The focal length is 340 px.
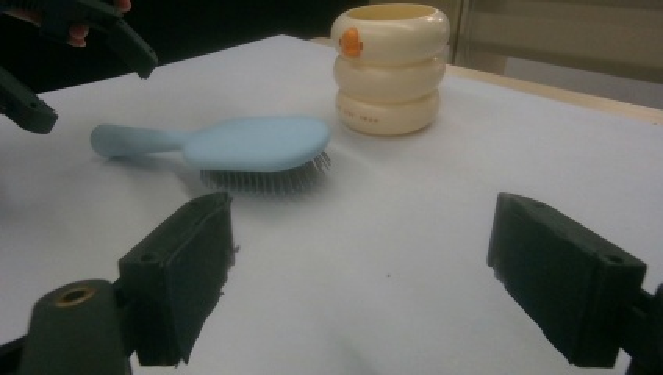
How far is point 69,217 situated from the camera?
24.5 cm

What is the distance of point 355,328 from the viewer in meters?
0.17

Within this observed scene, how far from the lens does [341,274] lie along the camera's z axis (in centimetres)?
19.2

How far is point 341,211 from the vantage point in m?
0.24

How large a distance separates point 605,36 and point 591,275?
1791 mm

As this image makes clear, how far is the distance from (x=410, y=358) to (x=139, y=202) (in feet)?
0.72

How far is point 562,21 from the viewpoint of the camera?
145.5 centimetres

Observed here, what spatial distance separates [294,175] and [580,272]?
0.731ft

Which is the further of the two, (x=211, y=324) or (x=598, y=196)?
(x=598, y=196)

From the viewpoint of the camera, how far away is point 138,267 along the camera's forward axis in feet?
0.20

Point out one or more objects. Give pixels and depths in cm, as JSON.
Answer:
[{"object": "hairbrush", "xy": [252, 144], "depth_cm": 24.5}, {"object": "holder", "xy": [391, 66], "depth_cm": 28.2}]

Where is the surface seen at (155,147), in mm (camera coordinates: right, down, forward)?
(-146, -33, 283)

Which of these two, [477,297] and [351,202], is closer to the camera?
[477,297]

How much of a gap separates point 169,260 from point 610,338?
88 millimetres

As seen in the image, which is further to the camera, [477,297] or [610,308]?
[477,297]

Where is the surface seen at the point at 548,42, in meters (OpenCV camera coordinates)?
(0.987, -0.657, 1.534)

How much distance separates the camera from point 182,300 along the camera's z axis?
0.07m

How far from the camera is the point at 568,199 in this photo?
0.24 meters
